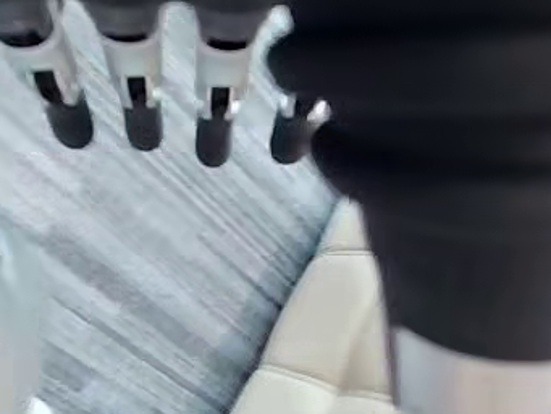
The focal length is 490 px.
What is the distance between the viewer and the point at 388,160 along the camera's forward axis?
0.061 metres

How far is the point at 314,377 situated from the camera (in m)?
0.615

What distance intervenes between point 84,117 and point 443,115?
0.131m

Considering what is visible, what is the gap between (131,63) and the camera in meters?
0.143

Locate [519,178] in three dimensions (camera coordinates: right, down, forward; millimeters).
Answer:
(25, -3, 54)

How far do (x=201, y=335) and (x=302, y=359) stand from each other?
14.0cm

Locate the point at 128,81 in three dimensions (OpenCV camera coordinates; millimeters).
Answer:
(-47, -39, 152)

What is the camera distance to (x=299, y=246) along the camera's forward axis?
0.746 meters

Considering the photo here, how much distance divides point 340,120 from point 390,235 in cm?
1.6

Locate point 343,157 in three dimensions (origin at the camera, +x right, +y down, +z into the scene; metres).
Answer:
(0.008, -0.006, 0.065)

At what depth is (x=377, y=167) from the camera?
6.2 centimetres

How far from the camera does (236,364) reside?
26.06 inches

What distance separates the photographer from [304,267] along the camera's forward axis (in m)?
0.750

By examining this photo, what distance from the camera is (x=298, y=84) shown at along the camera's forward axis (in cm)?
6.7

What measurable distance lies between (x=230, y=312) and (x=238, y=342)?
1.68 inches

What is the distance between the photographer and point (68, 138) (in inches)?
6.31

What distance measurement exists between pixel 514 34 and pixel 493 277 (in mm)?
25
